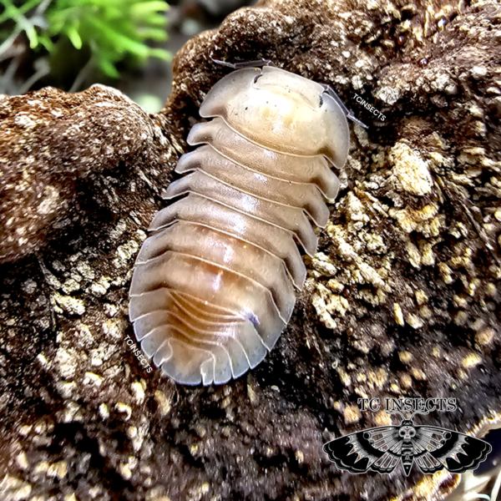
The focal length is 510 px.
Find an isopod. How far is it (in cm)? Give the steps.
Pixel: (237, 225)
Opposite edges: (177, 380), (295, 74)
Span in the image = √((295 − 177)² + (380 − 74)²) = 328 px
Real span ≈ 1.5 cm
Depth = focal length × real span / span in the image = 510 × 1.5 / 328 = 2.3 cm
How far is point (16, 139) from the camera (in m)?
0.02
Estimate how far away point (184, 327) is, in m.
0.02
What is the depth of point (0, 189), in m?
0.02
